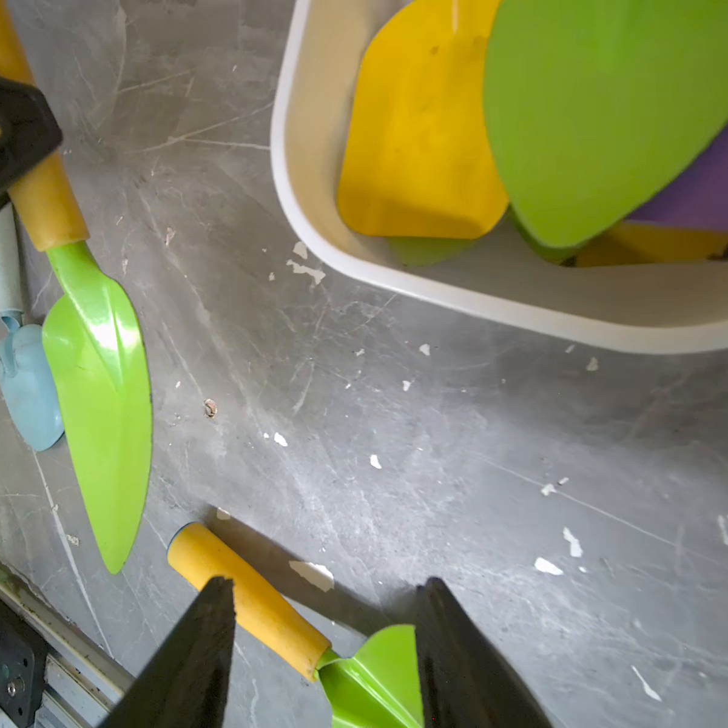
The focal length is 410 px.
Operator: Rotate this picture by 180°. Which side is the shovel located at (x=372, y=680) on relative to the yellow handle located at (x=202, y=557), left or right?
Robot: left
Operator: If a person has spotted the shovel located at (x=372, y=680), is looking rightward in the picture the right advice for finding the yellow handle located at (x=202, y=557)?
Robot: no
